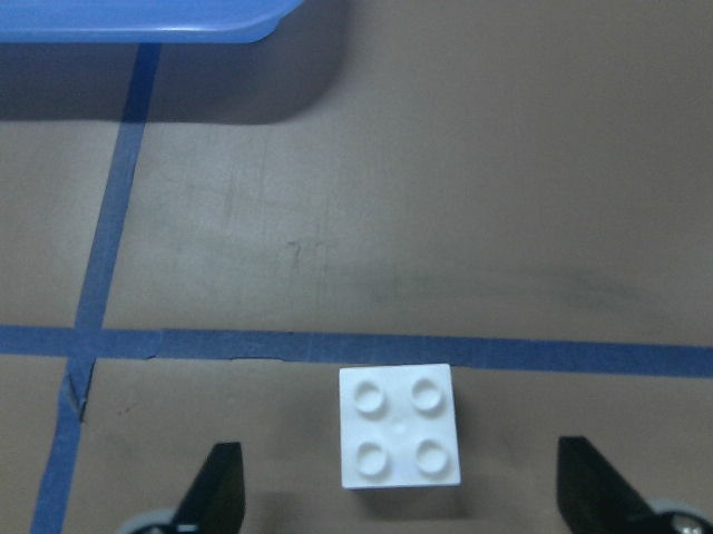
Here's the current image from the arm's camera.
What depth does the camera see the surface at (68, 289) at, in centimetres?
18.3 centimetres
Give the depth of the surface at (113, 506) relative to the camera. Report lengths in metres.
0.158 metres
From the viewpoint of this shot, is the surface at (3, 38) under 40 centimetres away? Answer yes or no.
Yes
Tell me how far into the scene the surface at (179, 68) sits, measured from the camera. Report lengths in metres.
0.212 metres
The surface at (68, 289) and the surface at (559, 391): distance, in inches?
6.7 inches
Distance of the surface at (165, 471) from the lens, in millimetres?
161 millimetres
